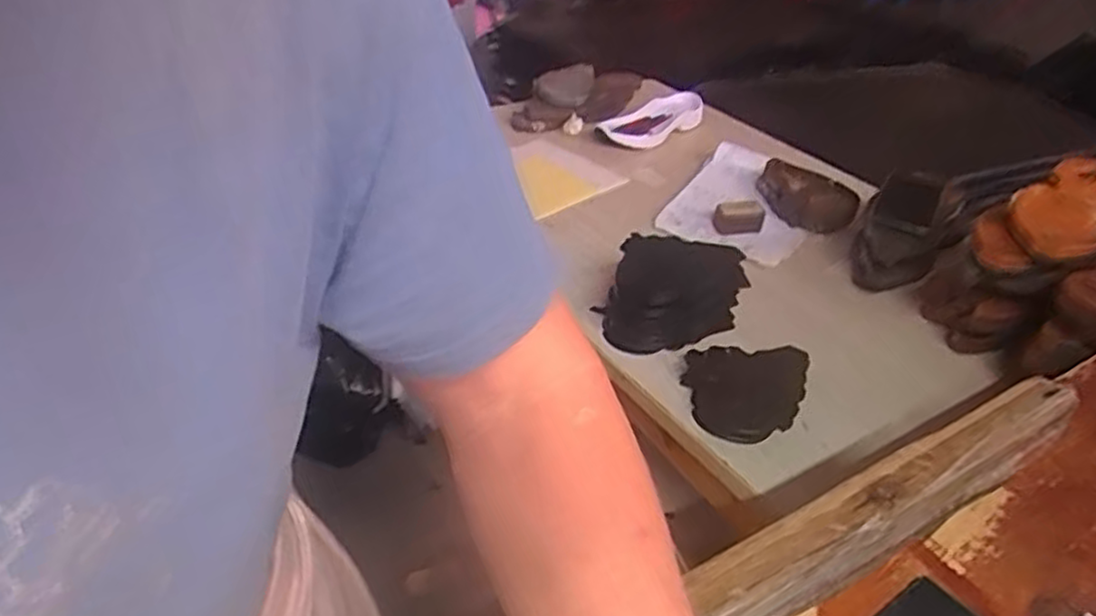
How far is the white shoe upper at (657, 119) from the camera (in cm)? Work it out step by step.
Edge pixels: (611, 142), (703, 101)
True size: about 18.7 cm
Size in the image = sqrt((703 - 611)^2 + (142 - 101)^2) = 101 px
Focal length: about 720 px
Distance = focal length * true size / size in the image = 720 * 18.7 / 101 = 133.3 cm
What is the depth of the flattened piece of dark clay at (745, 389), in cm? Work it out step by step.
Edge pixels: (679, 382), (807, 382)
True size: about 13.8 cm
Size in the image = 807 - 679 = 128 px
Distance = focal length * true size / size in the image = 720 * 13.8 / 128 = 77.6 cm
